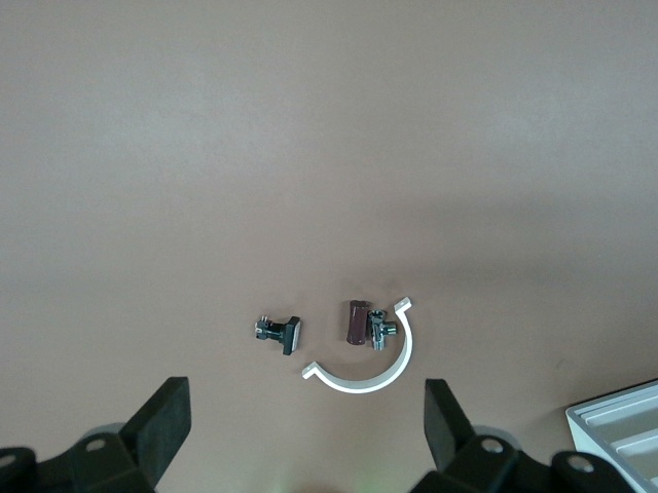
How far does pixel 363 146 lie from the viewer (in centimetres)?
55.3

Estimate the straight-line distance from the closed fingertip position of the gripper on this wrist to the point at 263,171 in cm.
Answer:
44.1

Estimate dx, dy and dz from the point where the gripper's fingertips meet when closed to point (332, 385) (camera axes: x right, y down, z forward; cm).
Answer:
(1.1, 14.3, 44.1)

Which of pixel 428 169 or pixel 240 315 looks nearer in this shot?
pixel 428 169

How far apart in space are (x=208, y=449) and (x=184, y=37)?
625mm

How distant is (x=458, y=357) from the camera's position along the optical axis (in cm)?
62.1

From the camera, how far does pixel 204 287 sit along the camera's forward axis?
1.955ft

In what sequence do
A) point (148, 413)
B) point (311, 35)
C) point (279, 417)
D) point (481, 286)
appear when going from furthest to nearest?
1. point (279, 417)
2. point (481, 286)
3. point (311, 35)
4. point (148, 413)

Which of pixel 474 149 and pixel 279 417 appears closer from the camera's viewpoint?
pixel 474 149

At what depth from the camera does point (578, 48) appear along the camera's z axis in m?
0.527

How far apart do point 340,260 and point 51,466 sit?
1.620 feet

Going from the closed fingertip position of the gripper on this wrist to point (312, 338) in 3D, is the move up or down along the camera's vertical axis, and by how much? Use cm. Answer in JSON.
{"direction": "down", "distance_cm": 7.3}

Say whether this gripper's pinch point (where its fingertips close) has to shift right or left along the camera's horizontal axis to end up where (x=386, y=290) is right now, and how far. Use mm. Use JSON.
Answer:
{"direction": "right", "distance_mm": 91}

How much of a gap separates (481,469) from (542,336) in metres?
0.601

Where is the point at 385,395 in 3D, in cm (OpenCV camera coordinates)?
(8.4, 23.2, 63.5)

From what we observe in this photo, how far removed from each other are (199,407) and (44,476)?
590mm

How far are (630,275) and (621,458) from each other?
25.7cm

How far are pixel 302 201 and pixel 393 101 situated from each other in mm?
185

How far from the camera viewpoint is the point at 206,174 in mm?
561

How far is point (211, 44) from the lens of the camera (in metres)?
0.524

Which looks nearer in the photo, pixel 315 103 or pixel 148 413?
pixel 148 413

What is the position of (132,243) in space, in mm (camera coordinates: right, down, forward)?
(-294, -10, 582)

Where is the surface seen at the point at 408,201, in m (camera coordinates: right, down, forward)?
(0.109, -0.070, 0.570)

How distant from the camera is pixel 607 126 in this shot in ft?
1.800

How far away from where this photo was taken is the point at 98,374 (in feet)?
2.054

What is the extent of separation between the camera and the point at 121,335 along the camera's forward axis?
2.009 ft

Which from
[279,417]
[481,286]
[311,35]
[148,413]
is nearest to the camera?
[148,413]
